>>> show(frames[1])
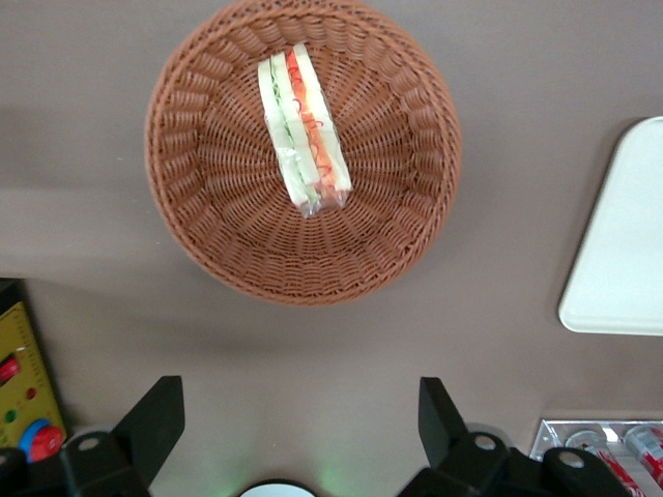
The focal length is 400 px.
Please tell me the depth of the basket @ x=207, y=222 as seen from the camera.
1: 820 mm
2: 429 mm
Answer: 2: 429 mm
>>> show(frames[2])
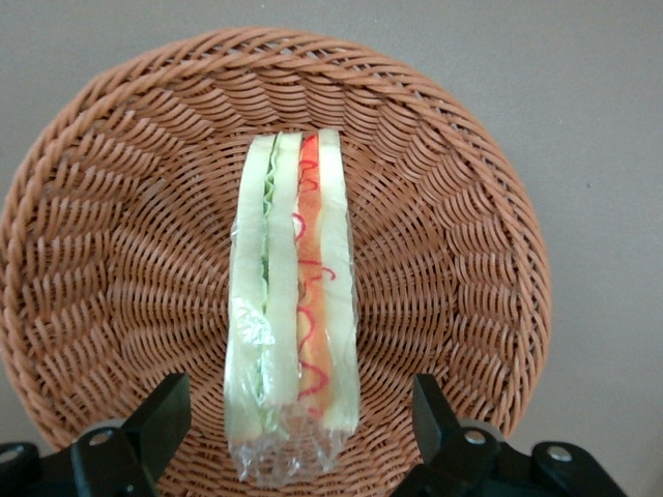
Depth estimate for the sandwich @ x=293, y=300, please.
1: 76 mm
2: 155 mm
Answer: 2: 155 mm
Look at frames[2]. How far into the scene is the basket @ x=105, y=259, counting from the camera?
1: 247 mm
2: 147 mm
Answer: 1: 247 mm
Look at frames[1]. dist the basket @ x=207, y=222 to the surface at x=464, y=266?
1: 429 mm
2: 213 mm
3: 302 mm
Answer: 3: 302 mm
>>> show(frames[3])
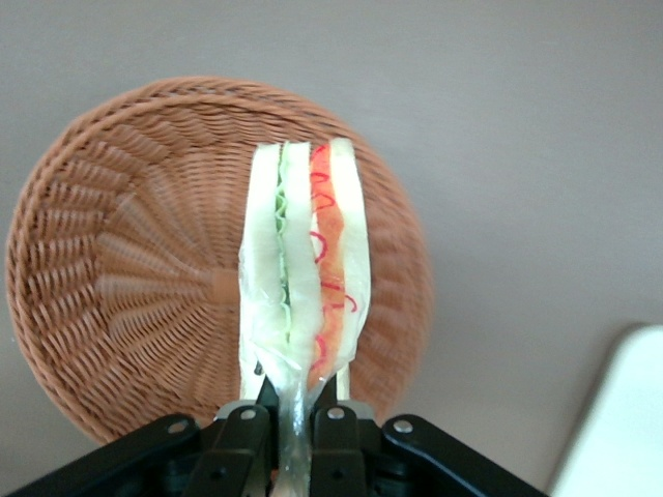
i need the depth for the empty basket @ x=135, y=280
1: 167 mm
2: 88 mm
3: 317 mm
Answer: 3: 317 mm
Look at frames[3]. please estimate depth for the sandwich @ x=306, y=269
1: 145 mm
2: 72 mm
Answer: 1: 145 mm
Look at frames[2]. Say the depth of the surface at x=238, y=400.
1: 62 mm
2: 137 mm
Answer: 2: 137 mm
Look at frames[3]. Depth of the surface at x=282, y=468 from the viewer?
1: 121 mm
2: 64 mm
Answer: 1: 121 mm
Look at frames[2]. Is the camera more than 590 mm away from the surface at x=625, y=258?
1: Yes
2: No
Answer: 2: No
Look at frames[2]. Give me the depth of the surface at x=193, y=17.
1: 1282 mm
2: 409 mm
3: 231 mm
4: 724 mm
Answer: 3: 231 mm
